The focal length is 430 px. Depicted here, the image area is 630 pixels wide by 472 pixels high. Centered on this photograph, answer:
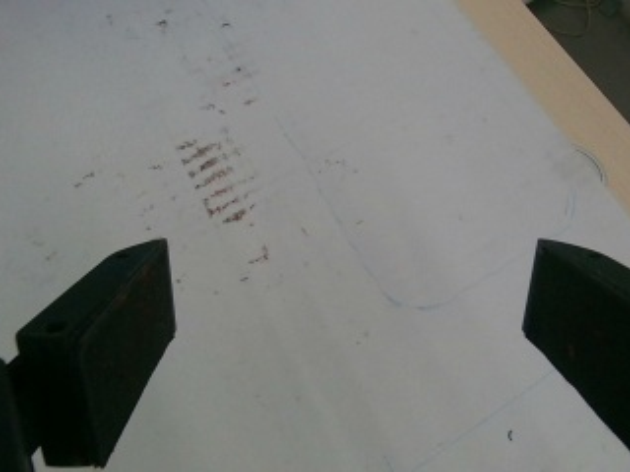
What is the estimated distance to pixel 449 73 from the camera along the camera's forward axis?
1.178ft

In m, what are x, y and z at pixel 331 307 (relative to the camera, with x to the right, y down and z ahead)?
(0.011, 0.047, 0.278)

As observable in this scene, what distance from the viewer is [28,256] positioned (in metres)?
0.268

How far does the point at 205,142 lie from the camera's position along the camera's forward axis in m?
0.310

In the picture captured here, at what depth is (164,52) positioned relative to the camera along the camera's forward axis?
334 mm

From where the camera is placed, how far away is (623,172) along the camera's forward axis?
1.201ft

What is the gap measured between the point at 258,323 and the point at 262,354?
0.020 meters

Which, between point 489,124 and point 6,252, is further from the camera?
point 489,124

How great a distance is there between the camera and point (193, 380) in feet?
0.832

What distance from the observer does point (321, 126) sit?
32.6 centimetres

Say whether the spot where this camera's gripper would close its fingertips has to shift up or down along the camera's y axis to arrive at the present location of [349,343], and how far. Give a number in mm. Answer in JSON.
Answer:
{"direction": "down", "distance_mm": 62}

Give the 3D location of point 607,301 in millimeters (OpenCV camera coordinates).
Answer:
(50, 11, 74)

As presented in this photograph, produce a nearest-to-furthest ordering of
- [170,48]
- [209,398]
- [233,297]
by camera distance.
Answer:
[209,398] → [233,297] → [170,48]

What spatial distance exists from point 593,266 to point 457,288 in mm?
219

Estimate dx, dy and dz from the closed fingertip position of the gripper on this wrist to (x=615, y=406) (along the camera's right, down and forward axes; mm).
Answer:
(45, 23, -38)

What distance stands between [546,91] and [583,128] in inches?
1.81

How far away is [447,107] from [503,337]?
18.3 centimetres

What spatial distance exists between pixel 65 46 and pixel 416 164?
28.5 centimetres

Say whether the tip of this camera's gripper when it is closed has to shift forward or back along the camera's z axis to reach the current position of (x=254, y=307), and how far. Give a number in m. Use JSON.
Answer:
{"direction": "forward", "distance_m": 0.160}

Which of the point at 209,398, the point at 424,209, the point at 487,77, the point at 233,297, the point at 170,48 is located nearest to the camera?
the point at 209,398

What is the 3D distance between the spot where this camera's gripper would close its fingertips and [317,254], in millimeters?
178

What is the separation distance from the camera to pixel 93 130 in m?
0.304

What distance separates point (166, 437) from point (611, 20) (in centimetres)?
178.5

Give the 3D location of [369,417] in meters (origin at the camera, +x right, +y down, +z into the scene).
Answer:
(0.032, 0.109, 0.257)

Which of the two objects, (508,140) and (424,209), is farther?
(508,140)

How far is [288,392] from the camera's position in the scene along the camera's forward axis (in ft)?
0.843

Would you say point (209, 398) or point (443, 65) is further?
point (443, 65)
